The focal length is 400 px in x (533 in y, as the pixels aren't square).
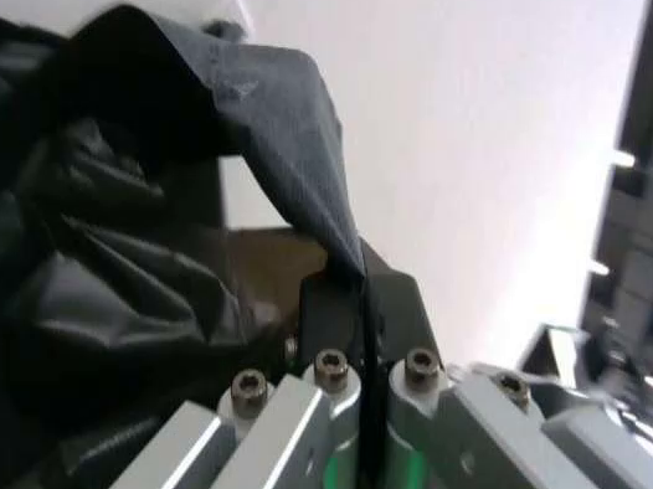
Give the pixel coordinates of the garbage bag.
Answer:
(143, 248)

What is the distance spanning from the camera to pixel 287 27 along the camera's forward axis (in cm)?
51.9

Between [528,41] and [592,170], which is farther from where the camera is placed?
[592,170]

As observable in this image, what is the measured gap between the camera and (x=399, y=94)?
72.1 cm

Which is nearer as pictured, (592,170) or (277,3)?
(277,3)

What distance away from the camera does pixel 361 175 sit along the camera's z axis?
71.6 cm

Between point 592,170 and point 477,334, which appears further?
point 592,170

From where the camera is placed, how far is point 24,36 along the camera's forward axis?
32.1 centimetres

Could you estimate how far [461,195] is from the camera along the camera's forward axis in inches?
38.87

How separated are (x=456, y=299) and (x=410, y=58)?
0.610 metres

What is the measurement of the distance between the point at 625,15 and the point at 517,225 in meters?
0.694

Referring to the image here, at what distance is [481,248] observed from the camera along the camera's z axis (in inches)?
45.89

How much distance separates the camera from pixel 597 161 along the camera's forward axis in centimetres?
174.6

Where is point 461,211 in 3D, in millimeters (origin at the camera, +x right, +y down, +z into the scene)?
(336, -60, 1011)

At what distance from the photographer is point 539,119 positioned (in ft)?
3.889

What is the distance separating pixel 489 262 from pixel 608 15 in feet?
2.364

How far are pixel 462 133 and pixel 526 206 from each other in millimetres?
557

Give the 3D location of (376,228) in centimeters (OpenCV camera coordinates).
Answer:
(9.9, -2.2, 79.0)
